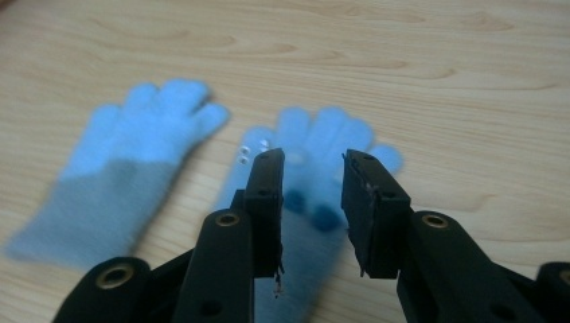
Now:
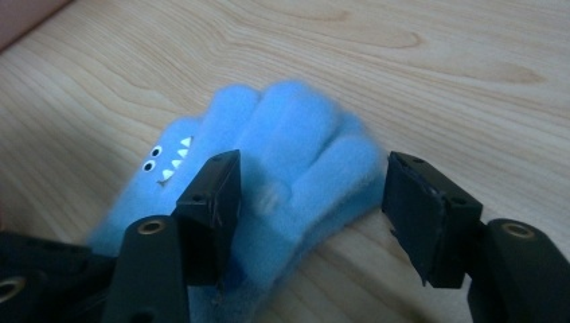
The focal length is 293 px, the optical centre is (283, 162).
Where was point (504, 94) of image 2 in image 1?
[281, 58]
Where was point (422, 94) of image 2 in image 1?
[240, 67]
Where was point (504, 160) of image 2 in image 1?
[285, 88]
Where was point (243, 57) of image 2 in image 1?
[121, 69]
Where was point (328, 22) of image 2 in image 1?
[176, 38]
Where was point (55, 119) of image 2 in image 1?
out of view
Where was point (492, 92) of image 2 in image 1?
[275, 58]
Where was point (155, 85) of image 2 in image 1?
[53, 100]
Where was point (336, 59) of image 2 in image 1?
[186, 59]
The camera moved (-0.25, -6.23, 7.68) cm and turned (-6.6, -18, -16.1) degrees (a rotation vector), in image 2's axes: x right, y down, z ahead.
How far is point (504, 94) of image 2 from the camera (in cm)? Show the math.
In image 1: (281, 58)
Lens distortion: small
With the camera's turn undone = (281, 58) rotated by (6.6, 18, 16.1) degrees = (416, 28)
Parallax in x = 416 - 504 = -88 px
Pixels from centre = 416 - 283 = 133 px
Depth = (focal length × move right - pixels from centre × move ahead) / parallax = (293 × (-0.25) - 133 × 7.68) / (-88) = (-73.25 - 1021.44) / (-88) = -1094.69 / (-88) = 12.4 cm
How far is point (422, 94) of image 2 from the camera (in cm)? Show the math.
In image 1: (240, 67)
Lens distortion: small
With the camera's turn undone = (240, 67) rotated by (6.6, 18, 16.1) degrees = (367, 31)
Parallax in y = 31 - 94 = -63 px
Pixels from centre = 31 - 162 = -131 px
Depth = (focal length × move down - pixels from centre × move ahead) / parallax = (293 × (-6.23) - (-131) × 7.68) / (-63) = (-1825.39 - (-1006.08)) / (-63) = -819.31 / (-63) = 13.0 cm
